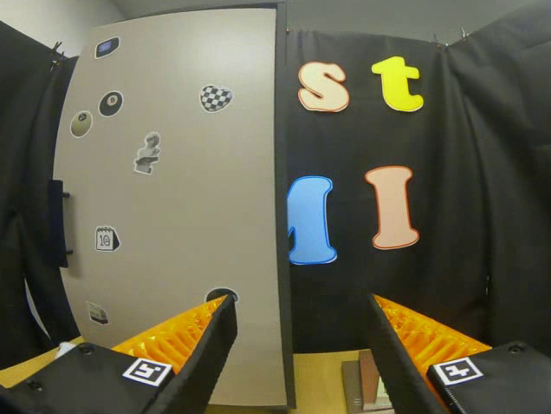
Q: Estimate the camera's range to the spot at (500, 134). Answer in a sentence.
A: Along the camera's viewing axis, the spot at (500, 134) is 599 mm out.
Q: Looking at this photo, is the spot at (420, 41) or the spot at (118, 284) farther from where the picture was taken? Answer in a sentence.
A: Of the spot at (420, 41) and the spot at (118, 284), the one farther from the camera is the spot at (420, 41).
Q: how far away is the spot at (331, 304) from the camera in this shot
Answer in a sentence.
A: Along the camera's viewing axis, the spot at (331, 304) is 804 mm out.
